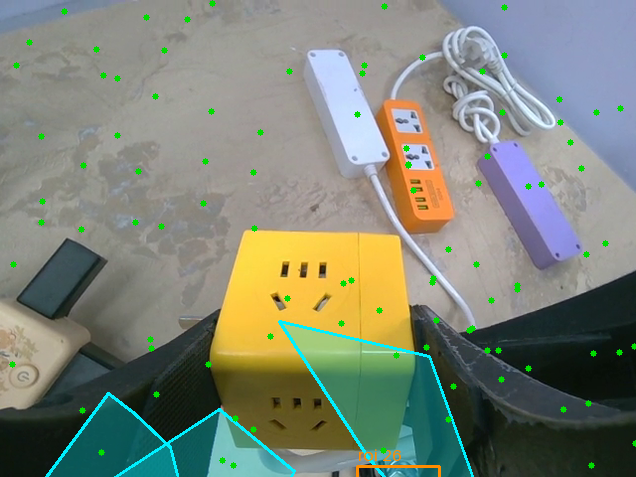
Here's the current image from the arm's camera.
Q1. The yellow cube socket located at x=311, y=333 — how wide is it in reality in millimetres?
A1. Approx. 57 mm

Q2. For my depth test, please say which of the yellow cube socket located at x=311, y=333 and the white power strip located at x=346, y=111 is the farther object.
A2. The white power strip

